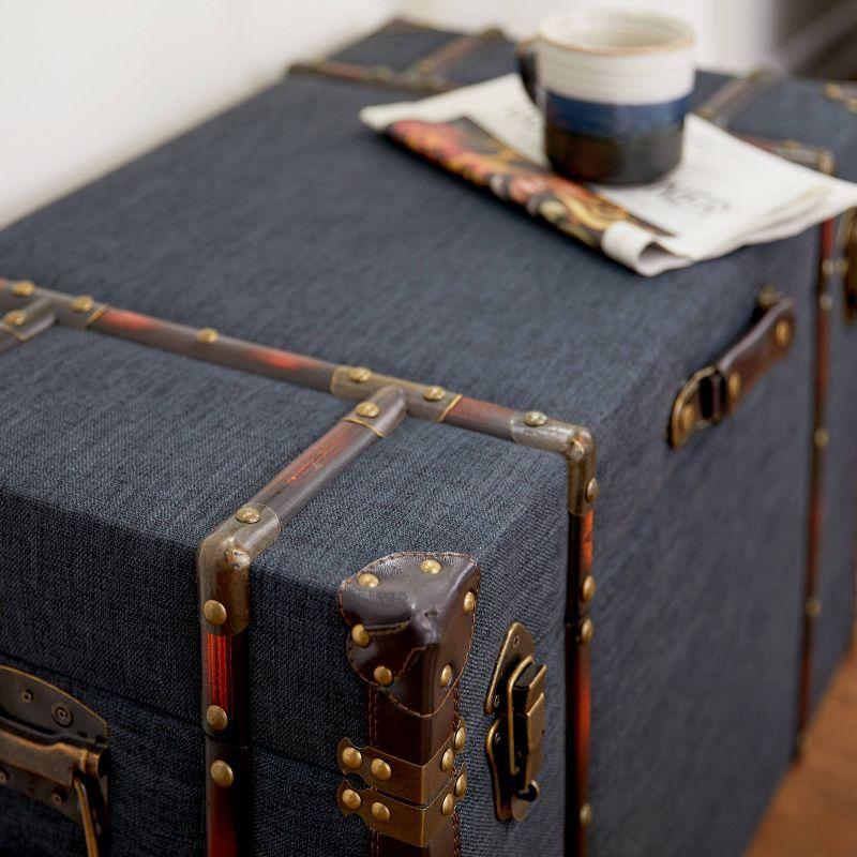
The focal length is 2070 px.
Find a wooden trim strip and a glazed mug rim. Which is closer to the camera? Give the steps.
Wooden trim strip: pixel (816, 472), depth ≈ 128.6 cm
Glazed mug rim: pixel (617, 17), depth ≈ 114.7 cm
Depths: 114.7 < 128.6
Answer: glazed mug rim
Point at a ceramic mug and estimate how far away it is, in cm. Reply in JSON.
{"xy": [610, 92], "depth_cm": 110.4}
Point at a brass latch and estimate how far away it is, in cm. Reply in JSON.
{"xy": [515, 725], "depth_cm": 92.6}
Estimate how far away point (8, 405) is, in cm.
96.1
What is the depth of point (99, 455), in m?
0.926
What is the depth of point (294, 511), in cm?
89.3
